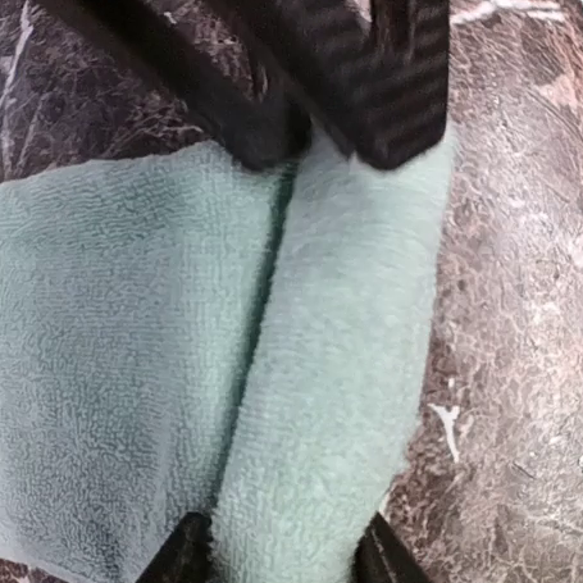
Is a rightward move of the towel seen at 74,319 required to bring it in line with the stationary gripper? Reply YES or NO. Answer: YES.
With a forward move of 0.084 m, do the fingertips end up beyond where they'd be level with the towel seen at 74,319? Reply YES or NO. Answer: YES.
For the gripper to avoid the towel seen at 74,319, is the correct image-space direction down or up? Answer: Down.
